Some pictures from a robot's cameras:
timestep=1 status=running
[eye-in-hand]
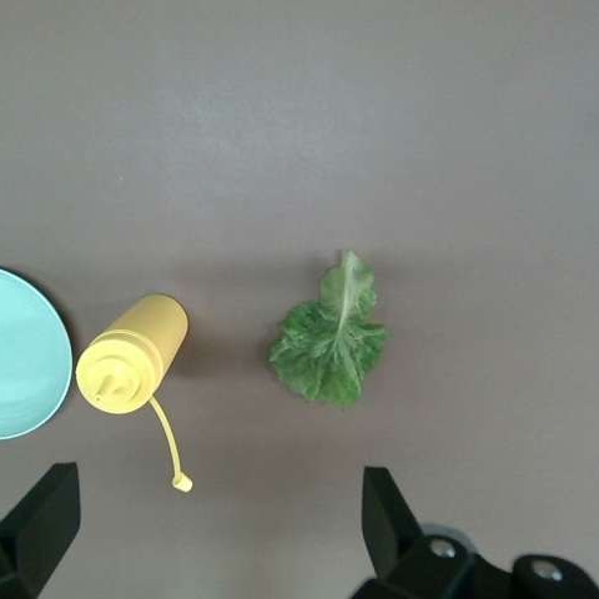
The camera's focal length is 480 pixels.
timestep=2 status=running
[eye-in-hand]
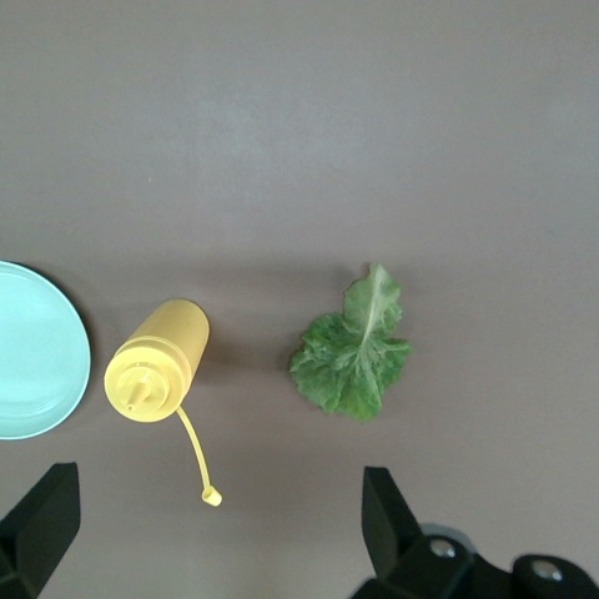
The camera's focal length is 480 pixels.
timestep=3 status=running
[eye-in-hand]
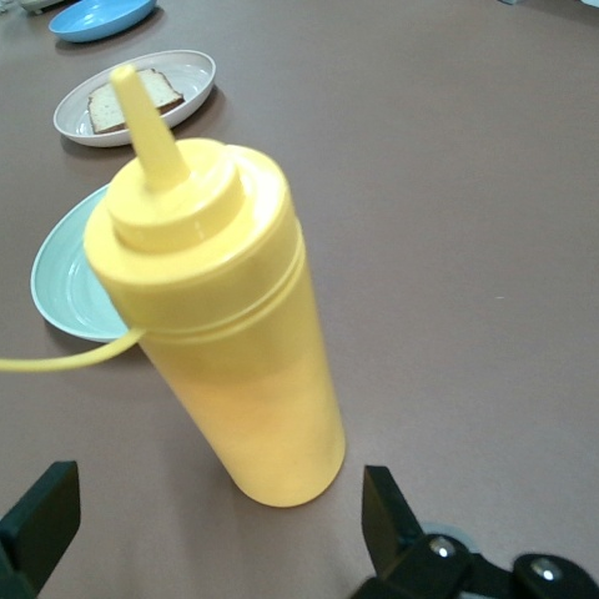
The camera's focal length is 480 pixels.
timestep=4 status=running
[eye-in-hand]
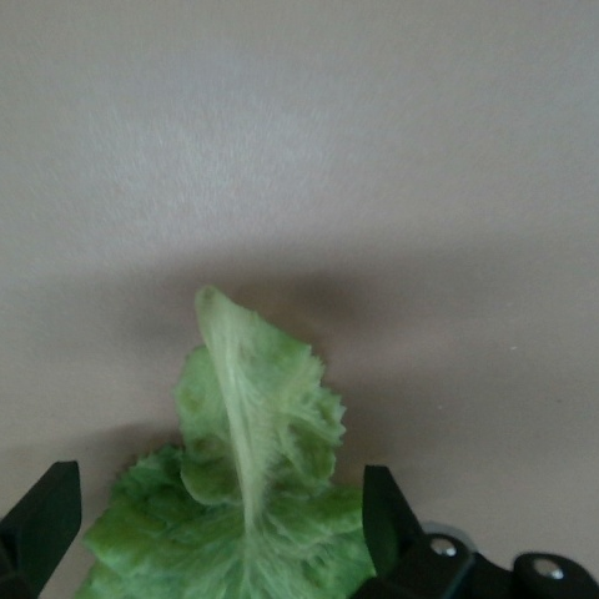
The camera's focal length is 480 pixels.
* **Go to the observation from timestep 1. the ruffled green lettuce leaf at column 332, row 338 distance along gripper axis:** 35 centimetres.
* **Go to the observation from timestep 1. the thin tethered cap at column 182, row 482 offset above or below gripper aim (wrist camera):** 9 centimetres down.
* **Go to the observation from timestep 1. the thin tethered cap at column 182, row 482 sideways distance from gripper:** 4 centimetres left.
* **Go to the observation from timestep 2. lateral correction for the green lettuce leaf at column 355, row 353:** 12 centimetres right.
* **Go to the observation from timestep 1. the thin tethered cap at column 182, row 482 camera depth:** 34 centimetres.
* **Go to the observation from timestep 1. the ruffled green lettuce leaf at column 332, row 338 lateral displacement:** 9 centimetres right.
